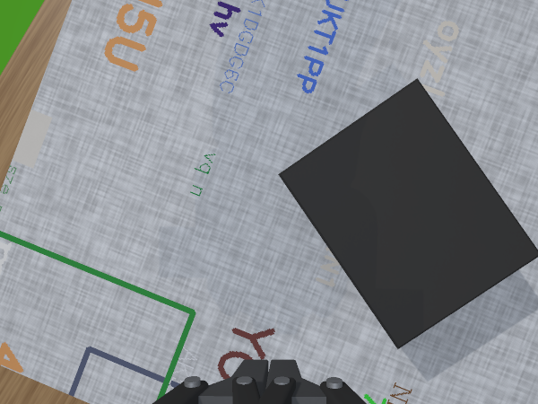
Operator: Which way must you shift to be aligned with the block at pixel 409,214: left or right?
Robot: Right, I think.
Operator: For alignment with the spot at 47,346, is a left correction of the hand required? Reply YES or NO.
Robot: YES
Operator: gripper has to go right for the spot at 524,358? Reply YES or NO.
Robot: YES
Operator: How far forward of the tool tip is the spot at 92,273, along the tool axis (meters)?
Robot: Around 0.043 m forward.
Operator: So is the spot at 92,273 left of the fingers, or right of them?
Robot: Left for the spot at 92,273.
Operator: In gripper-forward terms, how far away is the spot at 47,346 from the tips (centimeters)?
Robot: It's 4.3 cm.
